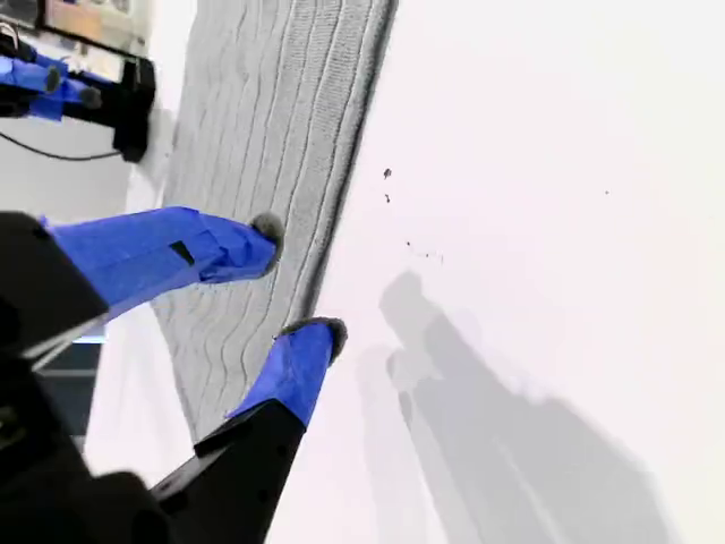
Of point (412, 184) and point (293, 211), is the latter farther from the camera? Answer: yes
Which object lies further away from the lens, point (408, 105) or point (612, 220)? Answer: Point (408, 105).
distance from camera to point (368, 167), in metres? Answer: It's 0.165 meters away.
